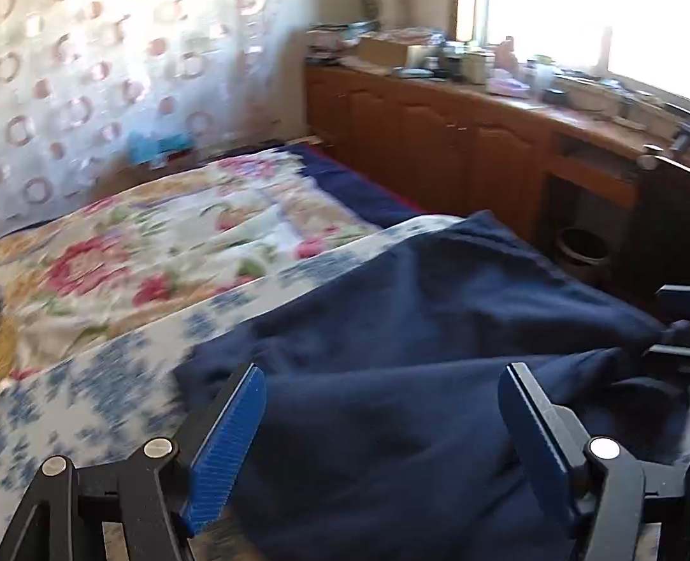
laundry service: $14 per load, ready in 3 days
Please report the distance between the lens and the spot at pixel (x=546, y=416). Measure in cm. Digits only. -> 8.0
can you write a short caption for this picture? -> robot grippers over a cloth-covered bed
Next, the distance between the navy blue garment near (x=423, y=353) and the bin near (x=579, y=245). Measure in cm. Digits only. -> 136.6
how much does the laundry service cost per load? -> $14
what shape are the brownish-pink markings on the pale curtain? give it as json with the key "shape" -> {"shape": "circular"}
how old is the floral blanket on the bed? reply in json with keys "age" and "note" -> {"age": null, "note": "can't tell the blanket's age from a photo"}
